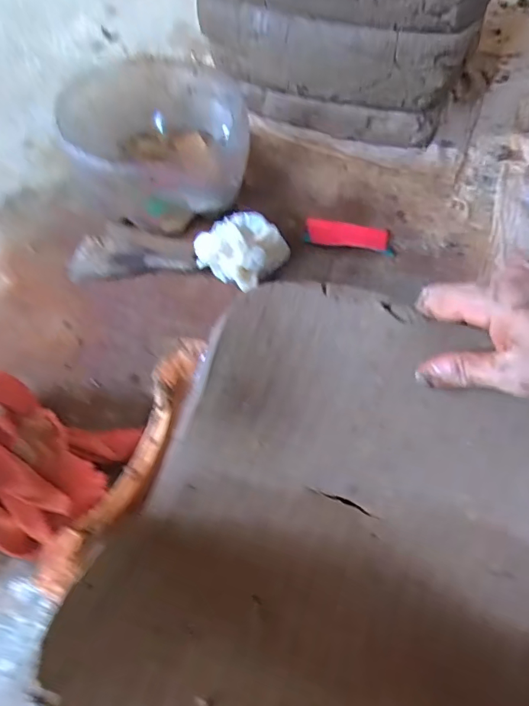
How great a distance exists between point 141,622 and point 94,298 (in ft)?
1.365

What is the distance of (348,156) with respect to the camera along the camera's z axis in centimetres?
75.3

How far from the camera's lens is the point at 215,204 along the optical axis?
2.076 feet

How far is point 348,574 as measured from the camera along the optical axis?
1.158 ft

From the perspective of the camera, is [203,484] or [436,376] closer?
[436,376]

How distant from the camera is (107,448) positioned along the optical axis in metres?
0.470

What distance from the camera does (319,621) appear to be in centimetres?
31.9

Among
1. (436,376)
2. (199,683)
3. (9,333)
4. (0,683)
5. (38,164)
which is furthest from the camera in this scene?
(38,164)

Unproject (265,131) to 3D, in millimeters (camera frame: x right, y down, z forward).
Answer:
(2, -361, 771)

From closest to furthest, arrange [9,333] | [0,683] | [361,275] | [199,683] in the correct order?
[199,683], [0,683], [9,333], [361,275]

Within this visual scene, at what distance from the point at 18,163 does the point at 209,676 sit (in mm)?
751

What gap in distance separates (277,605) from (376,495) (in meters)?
0.113

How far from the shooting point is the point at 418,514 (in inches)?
14.55

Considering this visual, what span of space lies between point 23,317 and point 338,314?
424 millimetres

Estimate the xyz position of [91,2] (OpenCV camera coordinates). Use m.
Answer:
(-0.376, -0.760, 1.025)

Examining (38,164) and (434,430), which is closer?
(434,430)

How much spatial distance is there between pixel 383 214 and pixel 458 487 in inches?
17.90

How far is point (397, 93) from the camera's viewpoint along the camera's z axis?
0.679 m

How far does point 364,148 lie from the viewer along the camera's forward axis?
0.750 metres

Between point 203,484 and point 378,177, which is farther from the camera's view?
point 378,177

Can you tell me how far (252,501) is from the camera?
1.251 ft

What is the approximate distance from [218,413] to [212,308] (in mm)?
241

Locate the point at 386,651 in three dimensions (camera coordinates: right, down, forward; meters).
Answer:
(0.080, 0.197, 0.312)
